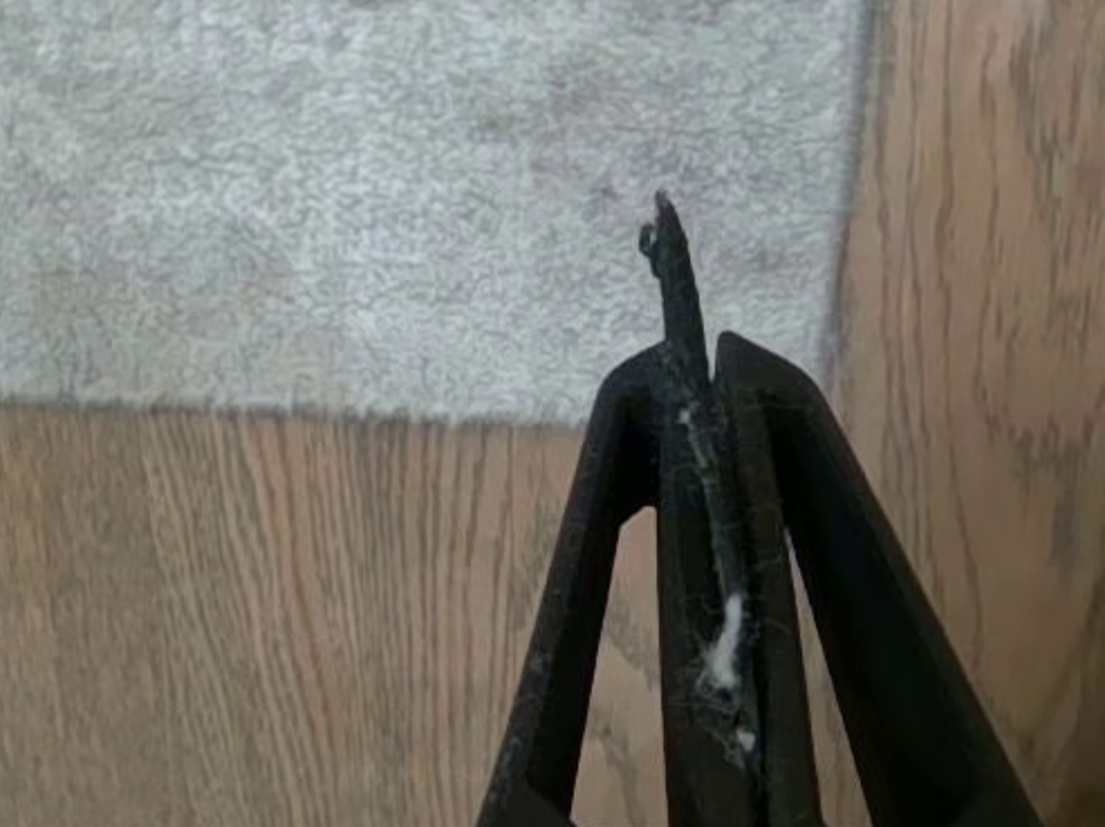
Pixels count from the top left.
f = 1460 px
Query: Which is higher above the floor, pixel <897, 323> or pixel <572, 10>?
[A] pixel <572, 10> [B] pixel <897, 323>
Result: A
